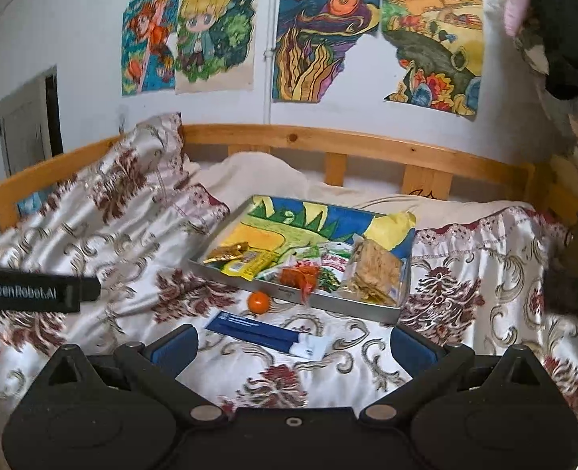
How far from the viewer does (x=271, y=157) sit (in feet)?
2.285

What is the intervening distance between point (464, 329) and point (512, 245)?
213 millimetres

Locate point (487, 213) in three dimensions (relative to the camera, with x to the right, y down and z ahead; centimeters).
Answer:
(41.2, -5.1, 52.1)

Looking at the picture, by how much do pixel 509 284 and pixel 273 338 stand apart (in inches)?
14.76

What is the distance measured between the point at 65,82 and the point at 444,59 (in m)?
1.389

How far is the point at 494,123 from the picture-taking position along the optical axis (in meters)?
0.579

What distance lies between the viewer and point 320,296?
0.410m

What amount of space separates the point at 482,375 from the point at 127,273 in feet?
1.552

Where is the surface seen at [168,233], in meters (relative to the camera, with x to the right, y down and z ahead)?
(-0.219, -0.005, 0.515)

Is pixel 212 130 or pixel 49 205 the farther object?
pixel 212 130

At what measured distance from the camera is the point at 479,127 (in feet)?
1.964

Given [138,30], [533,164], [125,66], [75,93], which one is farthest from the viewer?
[75,93]

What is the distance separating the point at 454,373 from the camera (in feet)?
0.218

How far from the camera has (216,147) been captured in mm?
773

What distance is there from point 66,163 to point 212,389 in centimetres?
59.7

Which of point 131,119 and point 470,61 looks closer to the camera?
point 470,61

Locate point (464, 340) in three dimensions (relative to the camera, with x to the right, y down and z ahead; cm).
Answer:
(22.1, 12.8, 31.0)

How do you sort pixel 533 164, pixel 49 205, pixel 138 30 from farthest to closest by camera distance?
pixel 138 30 > pixel 533 164 > pixel 49 205

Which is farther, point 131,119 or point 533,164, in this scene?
point 131,119

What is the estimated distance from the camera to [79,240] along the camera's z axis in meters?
0.438

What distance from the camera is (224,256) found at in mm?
476

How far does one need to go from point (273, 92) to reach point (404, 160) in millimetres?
374

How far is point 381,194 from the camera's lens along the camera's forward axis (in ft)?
2.149
